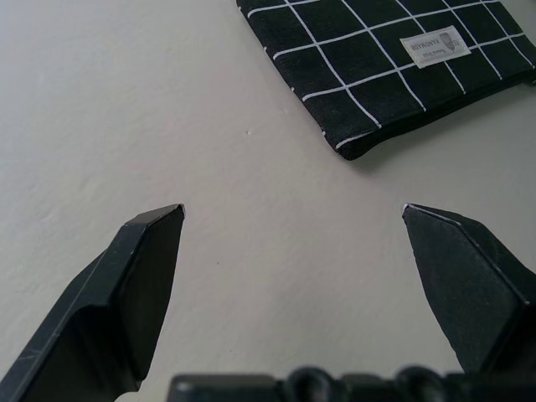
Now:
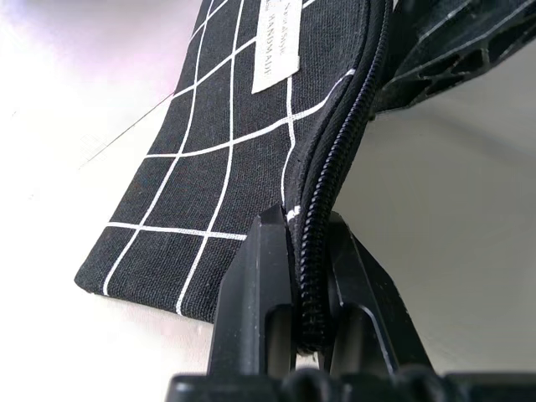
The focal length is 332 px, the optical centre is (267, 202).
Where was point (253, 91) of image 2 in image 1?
out of view
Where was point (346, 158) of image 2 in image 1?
on the gripper
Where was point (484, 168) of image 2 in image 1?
out of view
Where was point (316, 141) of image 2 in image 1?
on the gripper
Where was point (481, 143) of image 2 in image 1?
out of view
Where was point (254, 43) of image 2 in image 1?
out of view
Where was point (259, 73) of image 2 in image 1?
out of view
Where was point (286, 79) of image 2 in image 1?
out of view
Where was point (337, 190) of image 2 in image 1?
on the gripper
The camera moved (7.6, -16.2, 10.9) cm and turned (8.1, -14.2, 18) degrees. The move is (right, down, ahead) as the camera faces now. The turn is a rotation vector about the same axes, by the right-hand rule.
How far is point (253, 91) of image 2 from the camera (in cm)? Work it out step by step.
In image 1: out of view, so can't triangulate
Estimated depth ≈ 14.2 cm
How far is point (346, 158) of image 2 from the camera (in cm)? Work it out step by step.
In image 1: it moves with the camera, so can't triangulate
Estimated depth ≈ 7.3 cm
